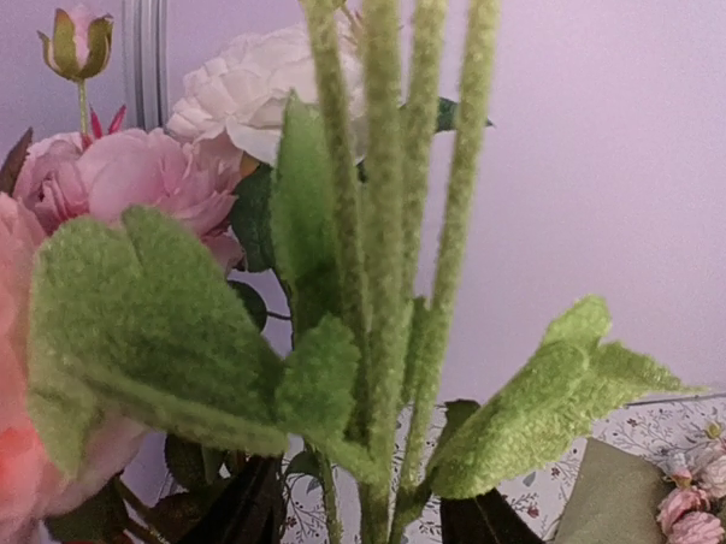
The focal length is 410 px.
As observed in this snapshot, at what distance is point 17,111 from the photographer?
0.182m

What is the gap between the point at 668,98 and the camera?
1.104 ft

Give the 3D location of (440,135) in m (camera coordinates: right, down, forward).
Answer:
(0.075, -0.132, 0.377)

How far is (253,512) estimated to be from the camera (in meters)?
0.076

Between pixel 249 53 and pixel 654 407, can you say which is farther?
pixel 654 407

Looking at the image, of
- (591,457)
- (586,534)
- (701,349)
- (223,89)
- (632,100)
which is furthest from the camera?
(701,349)

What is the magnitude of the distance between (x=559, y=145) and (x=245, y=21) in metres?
0.330

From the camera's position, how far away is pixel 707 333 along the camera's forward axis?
50.6cm

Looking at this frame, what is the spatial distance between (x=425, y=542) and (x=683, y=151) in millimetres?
535

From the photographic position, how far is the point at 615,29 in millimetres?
307

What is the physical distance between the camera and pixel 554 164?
15.23 inches

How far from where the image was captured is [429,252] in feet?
1.449

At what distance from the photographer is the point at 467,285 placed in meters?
0.466

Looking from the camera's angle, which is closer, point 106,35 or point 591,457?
point 106,35

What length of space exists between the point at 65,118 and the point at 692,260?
0.711 metres

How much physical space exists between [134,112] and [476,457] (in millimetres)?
395

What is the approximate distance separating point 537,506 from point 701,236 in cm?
41.1

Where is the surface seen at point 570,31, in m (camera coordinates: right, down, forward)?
(0.201, -0.230, 0.314)

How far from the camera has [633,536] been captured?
1.195 feet

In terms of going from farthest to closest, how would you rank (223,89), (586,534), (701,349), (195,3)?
1. (701,349)
2. (586,534)
3. (195,3)
4. (223,89)

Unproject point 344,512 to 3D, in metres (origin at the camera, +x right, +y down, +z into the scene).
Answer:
(-0.020, 0.273, 0.413)

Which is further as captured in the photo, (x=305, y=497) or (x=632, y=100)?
(x=305, y=497)

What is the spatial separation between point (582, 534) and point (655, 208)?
1.319 ft
